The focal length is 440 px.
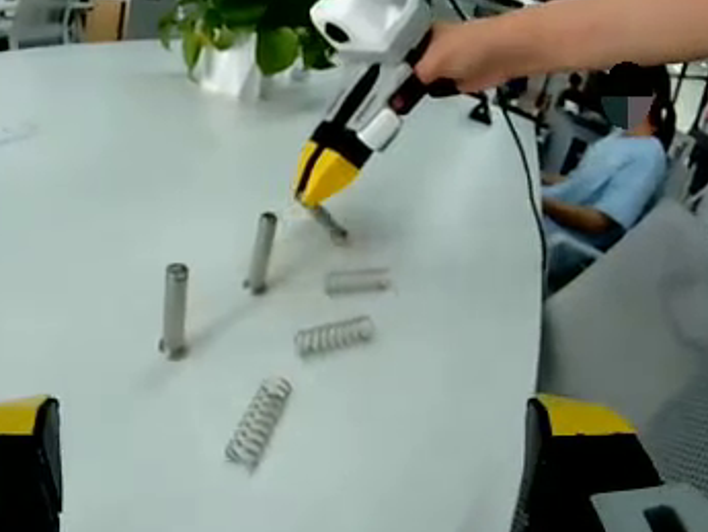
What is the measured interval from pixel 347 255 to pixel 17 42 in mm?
3147

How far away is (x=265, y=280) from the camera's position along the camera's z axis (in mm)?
298

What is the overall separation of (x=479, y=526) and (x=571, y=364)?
0.177 metres

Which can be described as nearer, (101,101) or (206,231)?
(206,231)

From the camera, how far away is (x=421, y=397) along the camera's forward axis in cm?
26.2

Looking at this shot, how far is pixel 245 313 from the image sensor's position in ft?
0.914

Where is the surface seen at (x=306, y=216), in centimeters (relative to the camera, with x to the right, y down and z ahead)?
(-4.5, -4.7, 41.5)

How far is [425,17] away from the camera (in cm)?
29.4

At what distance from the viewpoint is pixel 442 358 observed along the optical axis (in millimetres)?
299

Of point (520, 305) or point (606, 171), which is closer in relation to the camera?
point (520, 305)

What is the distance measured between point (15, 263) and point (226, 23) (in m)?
0.539

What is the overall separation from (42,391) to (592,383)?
1.167 ft

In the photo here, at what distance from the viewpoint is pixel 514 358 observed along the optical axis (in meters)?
0.321

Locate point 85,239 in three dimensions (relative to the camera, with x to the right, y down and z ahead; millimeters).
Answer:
(-201, -17, 283)

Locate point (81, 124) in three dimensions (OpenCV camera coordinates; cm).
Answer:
(-34.5, -17.8, 45.4)

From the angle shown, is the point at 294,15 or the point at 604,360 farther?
the point at 294,15

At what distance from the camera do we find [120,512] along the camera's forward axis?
14.5 centimetres

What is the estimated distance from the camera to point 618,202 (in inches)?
40.06

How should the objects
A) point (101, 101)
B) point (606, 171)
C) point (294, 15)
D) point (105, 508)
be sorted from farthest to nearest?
point (606, 171) > point (294, 15) > point (101, 101) > point (105, 508)

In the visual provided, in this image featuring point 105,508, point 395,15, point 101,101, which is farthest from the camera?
point 101,101

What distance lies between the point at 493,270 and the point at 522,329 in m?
0.091

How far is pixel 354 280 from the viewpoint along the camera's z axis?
1.092ft

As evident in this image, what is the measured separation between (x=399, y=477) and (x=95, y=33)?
5168 mm
